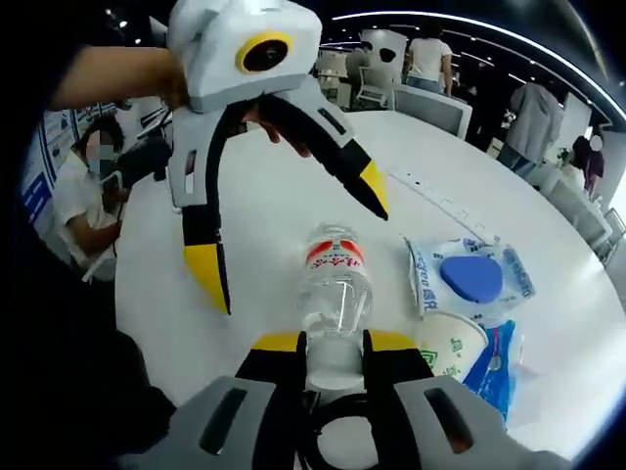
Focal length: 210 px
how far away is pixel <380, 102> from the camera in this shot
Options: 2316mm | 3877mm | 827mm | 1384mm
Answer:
2316mm
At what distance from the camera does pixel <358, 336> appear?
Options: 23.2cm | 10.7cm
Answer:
10.7cm
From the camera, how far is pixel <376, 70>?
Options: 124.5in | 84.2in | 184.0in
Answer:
84.2in
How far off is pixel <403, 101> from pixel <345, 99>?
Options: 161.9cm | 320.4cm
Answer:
320.4cm
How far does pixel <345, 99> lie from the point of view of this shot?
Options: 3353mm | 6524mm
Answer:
3353mm
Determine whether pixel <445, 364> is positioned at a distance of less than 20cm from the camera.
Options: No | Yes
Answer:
Yes
